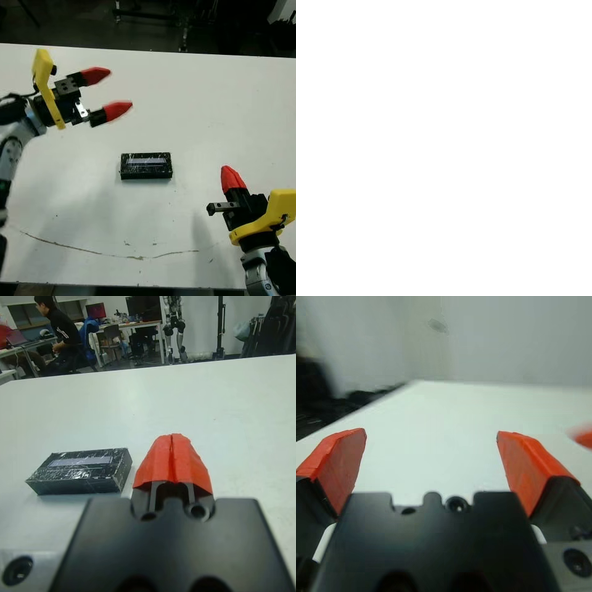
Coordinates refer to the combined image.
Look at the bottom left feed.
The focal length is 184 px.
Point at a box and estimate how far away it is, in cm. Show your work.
Pixel: (72, 482)
Edge pixels: (31, 475), (129, 469)
Size in pixels = sqrt((129 - 31)^2 + (475 - 469)^2) = 98 px
True size ≈ 11.8 cm
Depth = focal length * true size / size in pixels = 184 * 11.8 / 98 = 22.2 cm
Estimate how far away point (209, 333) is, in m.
2.939
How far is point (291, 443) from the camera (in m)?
0.254
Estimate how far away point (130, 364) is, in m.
3.259
